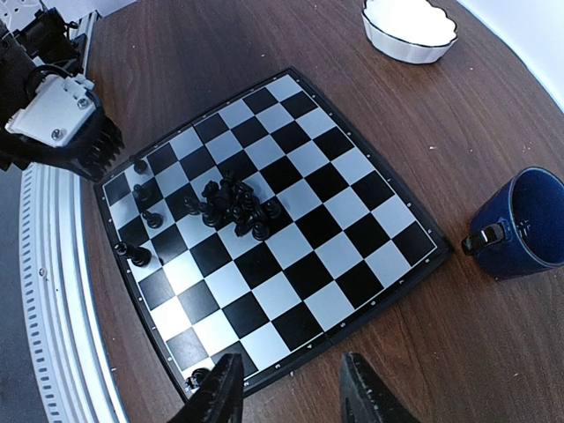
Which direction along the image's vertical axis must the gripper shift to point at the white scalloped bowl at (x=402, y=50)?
Move the hand up.
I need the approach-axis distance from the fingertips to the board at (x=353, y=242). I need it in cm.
Approx. 16.3 centimetres.
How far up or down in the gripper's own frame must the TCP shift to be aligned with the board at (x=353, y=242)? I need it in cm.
For the arm to point straight at the board at (x=353, y=242), its up/down shift in the gripper frame is 4.4 centimetres down.
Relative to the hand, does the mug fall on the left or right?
It's right for the mug.
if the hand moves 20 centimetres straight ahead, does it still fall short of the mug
No
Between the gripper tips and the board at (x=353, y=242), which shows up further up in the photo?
The board at (x=353, y=242) is further up in the photo.
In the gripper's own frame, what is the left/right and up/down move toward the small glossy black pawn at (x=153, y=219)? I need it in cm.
Move the gripper 13.2 centimetres left and 3.2 centimetres down.
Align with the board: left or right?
My answer: right.
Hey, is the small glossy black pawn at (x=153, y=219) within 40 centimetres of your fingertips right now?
Yes
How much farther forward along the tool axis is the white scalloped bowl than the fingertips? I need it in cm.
32.2 centimetres along the approach axis.
